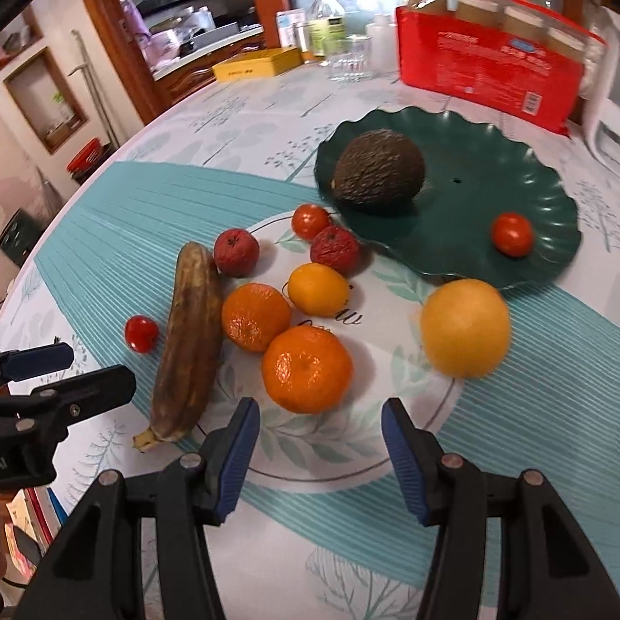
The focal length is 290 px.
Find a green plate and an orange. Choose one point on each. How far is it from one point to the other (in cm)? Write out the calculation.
Green plate: pixel (479, 175), depth ≈ 21.7 cm
Orange: pixel (307, 366), depth ≈ 13.7 cm
Gap in the image plane ≈ 22.5 cm
Depth gap = 21.7 − 13.7 = 8.0 cm
Straight-line distance = √(gap in the image plane² + depth gap²) = √(22.5² + 8.0²) = 23.9 cm
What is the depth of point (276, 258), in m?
0.210
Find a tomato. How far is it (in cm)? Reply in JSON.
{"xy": [511, 229], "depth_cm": 16.3}
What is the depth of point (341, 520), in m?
0.135
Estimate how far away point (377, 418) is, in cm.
15.6
